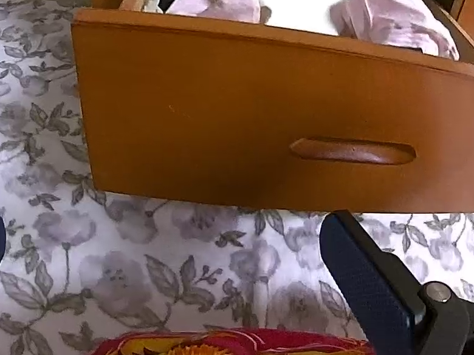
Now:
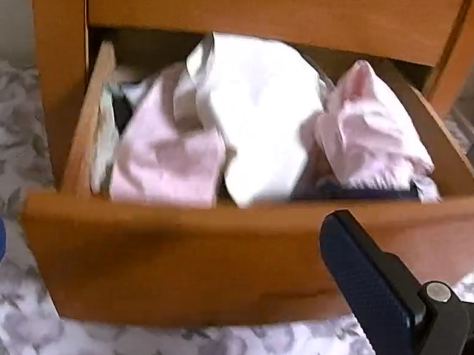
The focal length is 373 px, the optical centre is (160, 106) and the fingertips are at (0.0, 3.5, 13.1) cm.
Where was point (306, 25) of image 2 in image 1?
out of view
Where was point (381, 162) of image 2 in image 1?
[407, 36]
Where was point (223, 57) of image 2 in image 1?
out of view
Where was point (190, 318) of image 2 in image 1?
[227, 184]
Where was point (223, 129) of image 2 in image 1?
out of view
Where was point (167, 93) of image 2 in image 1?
out of view
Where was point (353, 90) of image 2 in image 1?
out of view
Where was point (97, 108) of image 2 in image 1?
out of view
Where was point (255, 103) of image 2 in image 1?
out of view
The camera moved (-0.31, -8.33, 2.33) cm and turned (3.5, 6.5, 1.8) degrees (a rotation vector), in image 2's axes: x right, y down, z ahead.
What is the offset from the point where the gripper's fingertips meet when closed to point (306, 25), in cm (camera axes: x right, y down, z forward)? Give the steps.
In image 1: out of view, so can't triangulate
Depth by eye ≈ 31.6 cm
Right of the camera ≈ 13.3 cm
Down from the camera ≈ -7.3 cm
From the fingertips = (right, down, depth) - fingertips = (13.3, -7.3, 31.6) - (0.0, 3.5, 13.1) = (13.3, -10.8, 18.5) cm
Between the fingers? no
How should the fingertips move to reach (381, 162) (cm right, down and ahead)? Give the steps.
In image 1: (407, 36)
Lens distortion: too large to triangulate
Depth by eye ≈ 22.9 cm
Right of the camera ≈ 15.7 cm
Down from the camera ≈ 4.0 cm
From the fingertips = (right, down, depth) - fingertips = (15.7, 4.0, 22.9) - (0.0, 3.5, 13.1) = (15.7, 0.5, 9.8) cm
Between the fingers? no
